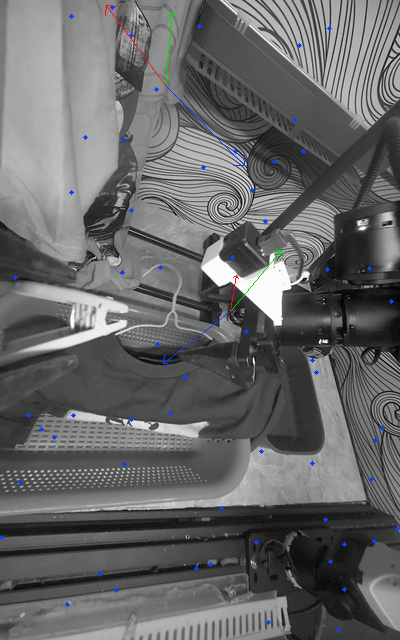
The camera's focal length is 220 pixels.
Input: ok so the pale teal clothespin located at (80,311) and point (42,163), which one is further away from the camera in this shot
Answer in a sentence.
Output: Point (42,163) is farther.
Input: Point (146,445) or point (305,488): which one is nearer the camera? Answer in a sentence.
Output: Pretty sure it's point (146,445).
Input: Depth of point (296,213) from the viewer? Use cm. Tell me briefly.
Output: Roughly 38.9cm from the viewpoint.
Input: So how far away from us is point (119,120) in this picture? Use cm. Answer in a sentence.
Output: That's 31.0cm.
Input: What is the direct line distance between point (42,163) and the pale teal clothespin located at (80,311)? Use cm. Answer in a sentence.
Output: I'd say 9.5cm.
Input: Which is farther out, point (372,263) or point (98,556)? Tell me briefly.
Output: Looks like point (98,556).
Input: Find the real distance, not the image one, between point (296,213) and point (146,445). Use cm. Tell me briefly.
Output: Roughly 46.7cm.
